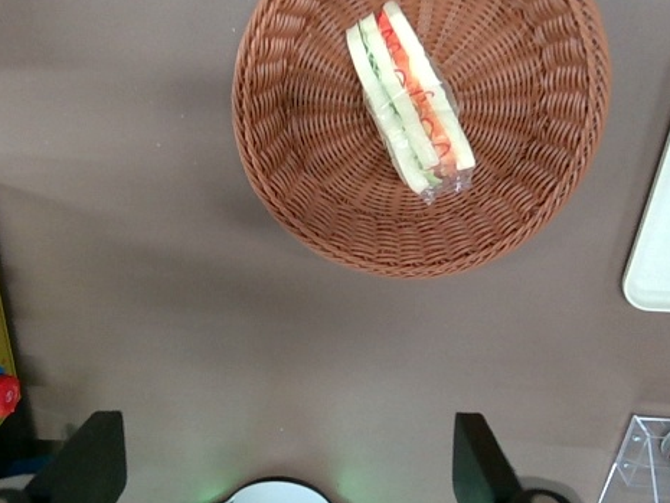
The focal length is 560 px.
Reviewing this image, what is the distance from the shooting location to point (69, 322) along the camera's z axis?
60.0cm

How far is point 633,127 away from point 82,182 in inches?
19.95

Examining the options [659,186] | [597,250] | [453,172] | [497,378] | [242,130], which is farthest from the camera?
[497,378]

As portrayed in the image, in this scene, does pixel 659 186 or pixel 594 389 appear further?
pixel 594 389

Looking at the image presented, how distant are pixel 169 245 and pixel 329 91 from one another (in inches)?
8.81

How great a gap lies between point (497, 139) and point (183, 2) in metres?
0.29

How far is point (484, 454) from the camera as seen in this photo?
123mm

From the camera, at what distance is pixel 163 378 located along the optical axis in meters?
0.63

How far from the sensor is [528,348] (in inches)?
23.62

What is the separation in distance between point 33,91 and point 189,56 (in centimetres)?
14.6

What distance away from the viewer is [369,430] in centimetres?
65.8

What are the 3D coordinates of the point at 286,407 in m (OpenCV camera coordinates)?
(-0.056, 0.179, 0.646)

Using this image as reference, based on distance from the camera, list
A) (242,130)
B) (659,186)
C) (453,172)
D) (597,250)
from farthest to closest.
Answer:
(597,250)
(659,186)
(242,130)
(453,172)

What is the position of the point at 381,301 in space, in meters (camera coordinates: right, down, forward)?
(0.047, 0.052, 0.579)

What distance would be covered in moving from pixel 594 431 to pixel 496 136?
1.270 feet

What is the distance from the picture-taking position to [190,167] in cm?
51.9

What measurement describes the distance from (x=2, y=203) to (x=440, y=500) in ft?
1.99

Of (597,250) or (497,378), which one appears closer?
(597,250)

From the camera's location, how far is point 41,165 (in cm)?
52.1

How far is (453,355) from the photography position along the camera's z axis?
607 mm

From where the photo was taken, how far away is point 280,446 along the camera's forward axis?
67.4cm

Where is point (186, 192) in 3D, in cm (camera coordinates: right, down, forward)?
(-14.1, -5.6, 52.9)

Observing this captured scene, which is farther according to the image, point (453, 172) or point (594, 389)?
point (594, 389)
